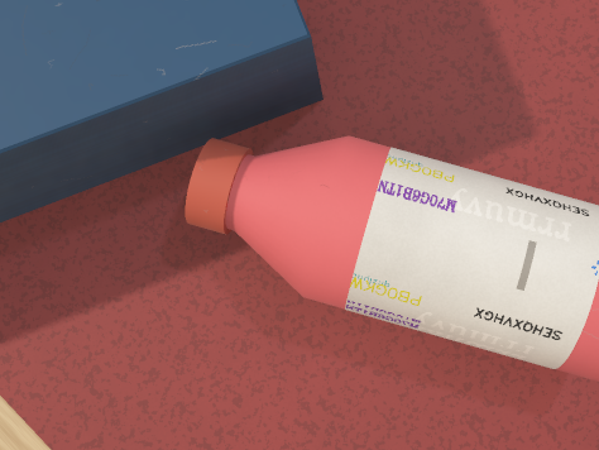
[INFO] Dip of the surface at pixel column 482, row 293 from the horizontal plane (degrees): 26
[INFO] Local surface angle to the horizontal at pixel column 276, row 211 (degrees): 31
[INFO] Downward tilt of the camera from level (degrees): 82
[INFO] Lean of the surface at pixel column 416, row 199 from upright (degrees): 70
